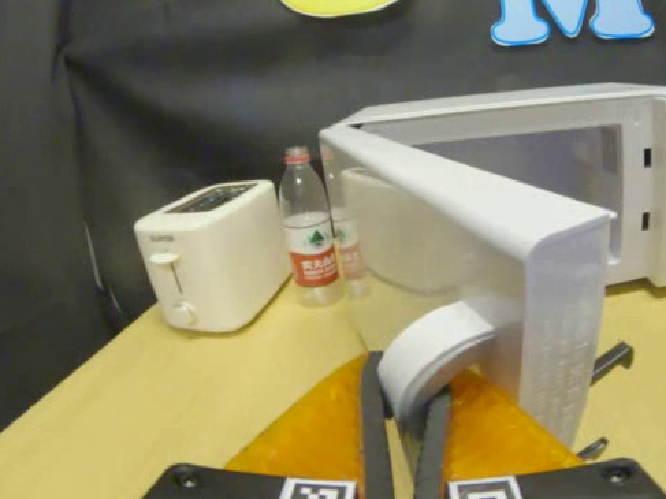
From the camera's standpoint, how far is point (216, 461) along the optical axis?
355 mm

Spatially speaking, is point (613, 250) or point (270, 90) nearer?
point (613, 250)

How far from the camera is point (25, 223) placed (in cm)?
74.9

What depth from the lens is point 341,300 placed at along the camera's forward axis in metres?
0.634

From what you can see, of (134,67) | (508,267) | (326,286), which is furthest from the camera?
(134,67)

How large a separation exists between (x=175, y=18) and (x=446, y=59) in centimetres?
58.0

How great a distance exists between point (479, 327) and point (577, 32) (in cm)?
85.8

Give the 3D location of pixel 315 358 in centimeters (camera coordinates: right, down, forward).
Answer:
(-2.4, 14.8, 50.5)

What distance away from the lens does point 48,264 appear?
80.5 centimetres

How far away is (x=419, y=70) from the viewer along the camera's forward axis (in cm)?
75.3

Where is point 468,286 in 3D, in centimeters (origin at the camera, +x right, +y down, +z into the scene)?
(4.3, 1.5, 13.8)

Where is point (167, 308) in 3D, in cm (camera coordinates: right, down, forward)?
(-23.2, 10.1, 58.3)

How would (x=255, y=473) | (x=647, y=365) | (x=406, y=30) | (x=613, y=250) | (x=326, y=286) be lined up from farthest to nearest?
1. (x=406, y=30)
2. (x=326, y=286)
3. (x=613, y=250)
4. (x=647, y=365)
5. (x=255, y=473)

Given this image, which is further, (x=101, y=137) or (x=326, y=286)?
(x=101, y=137)

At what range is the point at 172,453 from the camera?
36.5 centimetres

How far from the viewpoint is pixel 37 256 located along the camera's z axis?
2.550 ft

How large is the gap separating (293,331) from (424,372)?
1.523 ft

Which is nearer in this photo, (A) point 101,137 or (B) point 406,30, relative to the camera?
(B) point 406,30

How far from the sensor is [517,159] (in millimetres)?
517

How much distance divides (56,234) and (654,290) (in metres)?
1.085

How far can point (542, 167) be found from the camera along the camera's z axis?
20.68 inches

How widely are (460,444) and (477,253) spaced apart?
0.208 feet

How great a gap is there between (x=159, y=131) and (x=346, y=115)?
41.0cm
